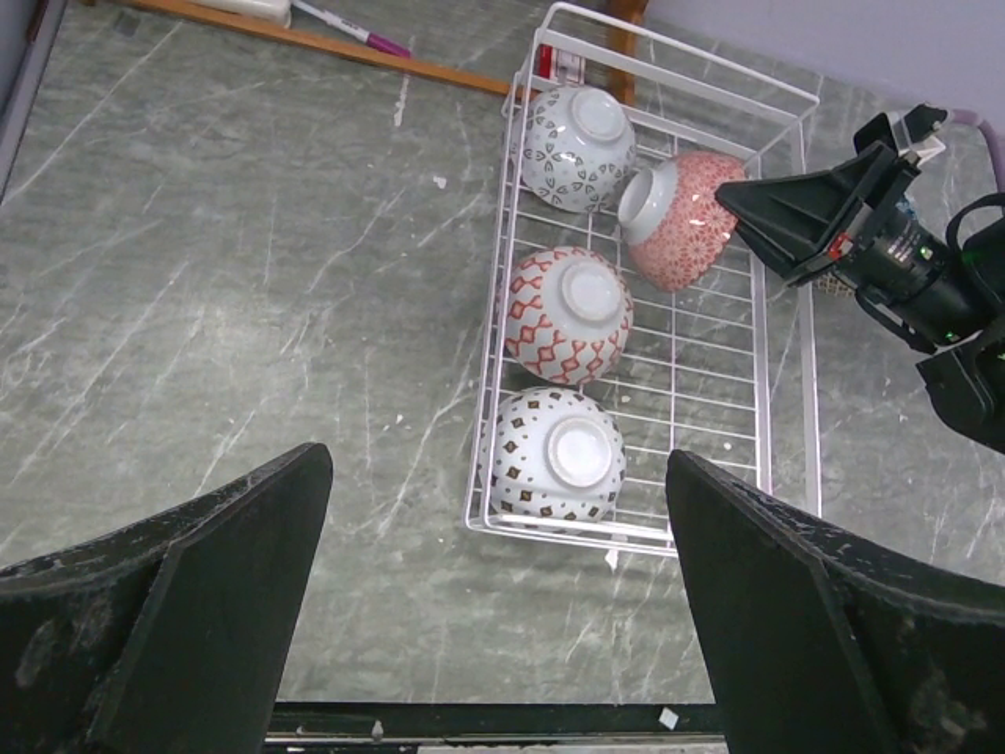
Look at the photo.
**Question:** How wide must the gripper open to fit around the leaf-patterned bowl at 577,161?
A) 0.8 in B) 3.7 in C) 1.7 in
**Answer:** B) 3.7 in

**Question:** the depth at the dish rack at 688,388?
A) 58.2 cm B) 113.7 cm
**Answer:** A) 58.2 cm

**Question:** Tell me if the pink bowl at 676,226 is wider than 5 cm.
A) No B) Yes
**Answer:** B) Yes

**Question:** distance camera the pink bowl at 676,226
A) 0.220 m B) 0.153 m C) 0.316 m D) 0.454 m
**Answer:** D) 0.454 m

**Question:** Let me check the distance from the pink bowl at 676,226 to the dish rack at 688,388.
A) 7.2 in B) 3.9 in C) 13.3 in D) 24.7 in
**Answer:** A) 7.2 in

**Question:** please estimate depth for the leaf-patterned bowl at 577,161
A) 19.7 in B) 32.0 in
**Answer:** A) 19.7 in

